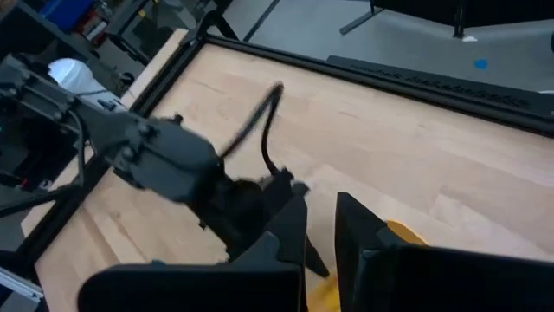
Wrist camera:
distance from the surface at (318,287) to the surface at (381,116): 281 millimeters.
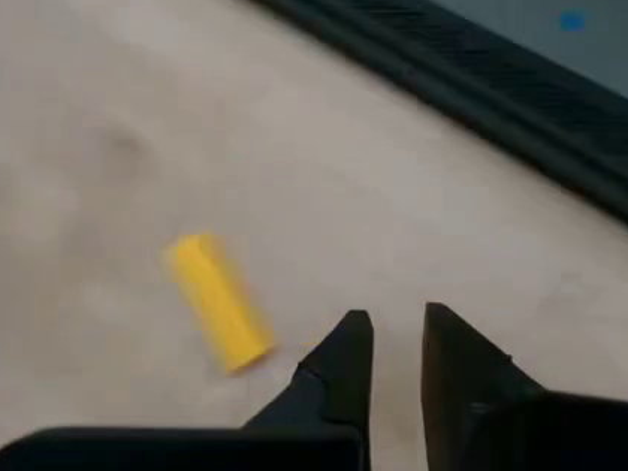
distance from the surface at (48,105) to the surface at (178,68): 86 millimeters.
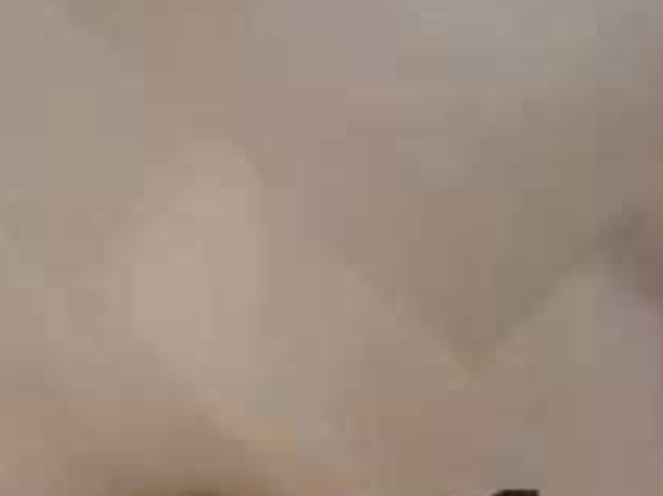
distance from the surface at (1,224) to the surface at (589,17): 121 millimeters.
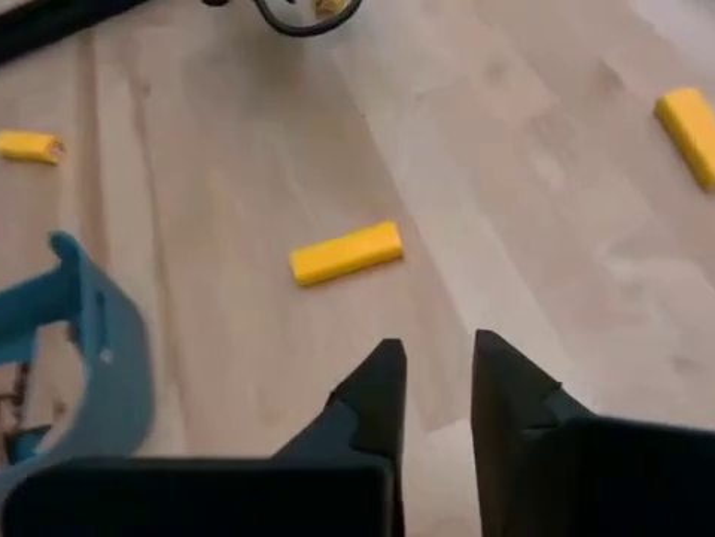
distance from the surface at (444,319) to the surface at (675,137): 200 millimeters.
